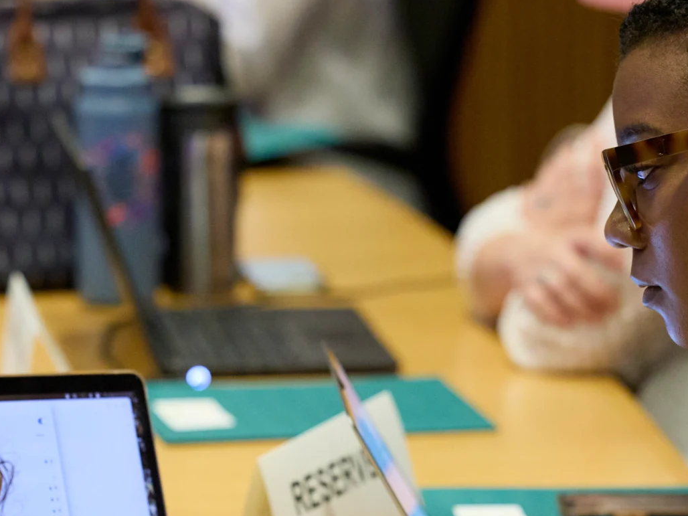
Query: What's the real length of the black laptop at (233, 321), longest dimension?
Result: around 1.1 feet
Query: Measure the blue water bottle at (120, 167) for me, longest side.
Result: around 0.7 feet
